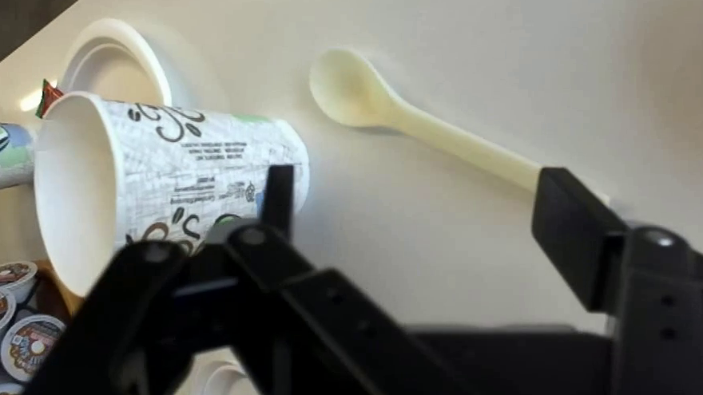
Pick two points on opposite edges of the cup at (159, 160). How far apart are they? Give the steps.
Actual size ~ 12.0 cm
Edges: (37, 209), (267, 118)
Apparent size = sqrt((267 - 37)**2 + (209 - 118)**2) = 247 px
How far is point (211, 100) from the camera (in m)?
0.372
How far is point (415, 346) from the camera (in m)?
0.081
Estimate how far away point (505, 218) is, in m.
0.234
